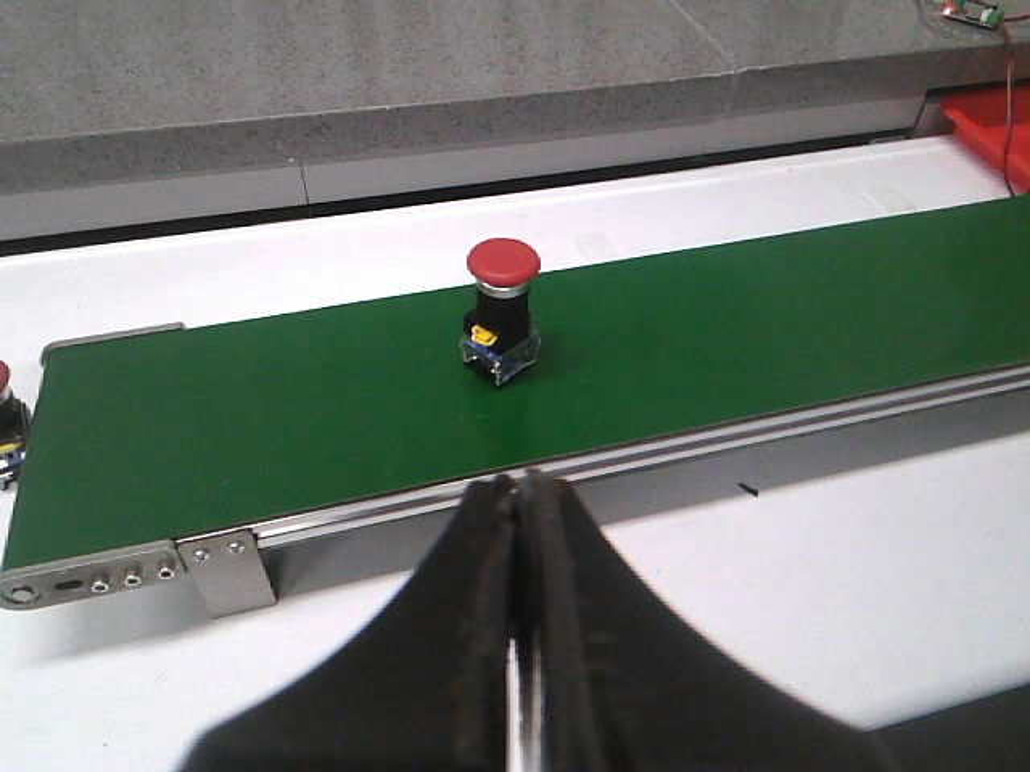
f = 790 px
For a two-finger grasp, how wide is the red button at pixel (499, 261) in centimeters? The red button at pixel (499, 261) is approximately 3.7 cm in width.
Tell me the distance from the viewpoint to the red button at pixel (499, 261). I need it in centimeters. The distance between the lens and the red button at pixel (499, 261) is 40.1 cm.
